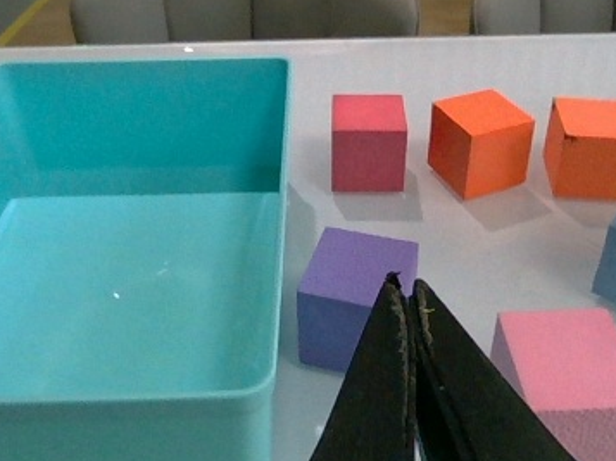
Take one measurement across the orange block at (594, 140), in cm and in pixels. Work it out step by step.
Physical span ≈ 8.0 cm
Opposite edges: (591, 196), (597, 98)
Span in pixels = √((597 − 591)² + (196 − 98)²) = 98 px
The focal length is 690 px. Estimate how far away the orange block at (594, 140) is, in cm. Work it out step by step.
Distance = focal length × physical span ÷ span in pixels = 690 × 8.0 ÷ 98 = 56.3 cm
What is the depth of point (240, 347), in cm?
42.4
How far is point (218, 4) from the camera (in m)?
1.008
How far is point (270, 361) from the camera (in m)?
0.288
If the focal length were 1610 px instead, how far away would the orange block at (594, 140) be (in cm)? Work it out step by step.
Distance = focal length × physical span ÷ span in pixels = 1610 × 8.0 ÷ 98 = 131.4 cm
